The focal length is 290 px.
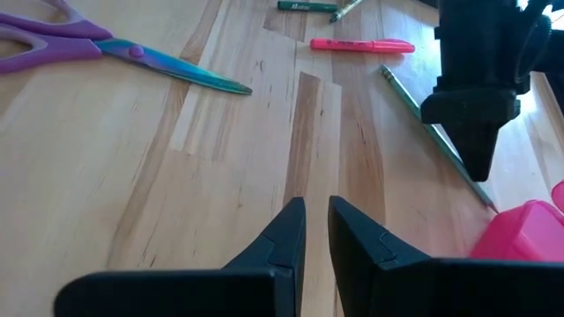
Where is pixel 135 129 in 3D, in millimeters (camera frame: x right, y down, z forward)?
(-102, -21, 193)

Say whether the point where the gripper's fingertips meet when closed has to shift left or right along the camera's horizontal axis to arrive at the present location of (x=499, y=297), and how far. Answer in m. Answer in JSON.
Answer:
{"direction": "right", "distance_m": 0.016}

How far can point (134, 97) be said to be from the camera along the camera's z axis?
0.203 metres

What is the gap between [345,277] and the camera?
3.17 inches

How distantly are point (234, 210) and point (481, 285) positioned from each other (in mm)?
169

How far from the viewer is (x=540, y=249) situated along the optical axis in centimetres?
22.2

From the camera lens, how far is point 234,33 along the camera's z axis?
26.3cm

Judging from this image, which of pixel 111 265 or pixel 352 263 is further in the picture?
pixel 111 265

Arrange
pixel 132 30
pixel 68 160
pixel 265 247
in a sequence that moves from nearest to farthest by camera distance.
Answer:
pixel 265 247 < pixel 68 160 < pixel 132 30

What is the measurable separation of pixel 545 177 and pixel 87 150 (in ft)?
1.500

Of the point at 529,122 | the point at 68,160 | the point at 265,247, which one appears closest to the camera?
the point at 265,247

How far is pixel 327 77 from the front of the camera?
28.0cm

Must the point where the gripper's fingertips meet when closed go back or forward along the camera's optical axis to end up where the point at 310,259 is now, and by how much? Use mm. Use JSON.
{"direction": "forward", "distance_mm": 87}

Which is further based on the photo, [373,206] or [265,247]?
[373,206]

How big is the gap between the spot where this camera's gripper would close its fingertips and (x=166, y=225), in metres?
0.108

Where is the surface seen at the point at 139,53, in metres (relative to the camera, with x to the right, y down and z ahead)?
(-0.109, -0.080, 0.212)

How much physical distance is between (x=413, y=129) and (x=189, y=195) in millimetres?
226

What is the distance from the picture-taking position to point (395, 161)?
26.2 centimetres

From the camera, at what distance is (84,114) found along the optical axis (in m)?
0.186

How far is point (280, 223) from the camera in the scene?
0.081 m

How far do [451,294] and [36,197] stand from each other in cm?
20.1

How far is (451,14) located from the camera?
231mm

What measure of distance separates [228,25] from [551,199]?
39.2 centimetres

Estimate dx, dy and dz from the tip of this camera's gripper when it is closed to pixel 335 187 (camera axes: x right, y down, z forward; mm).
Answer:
(29, 3, 119)

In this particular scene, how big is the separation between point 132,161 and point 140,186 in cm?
1.8

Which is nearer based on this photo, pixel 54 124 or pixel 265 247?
pixel 265 247

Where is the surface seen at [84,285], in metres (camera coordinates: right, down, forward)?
(-0.025, 0.016, 0.035)
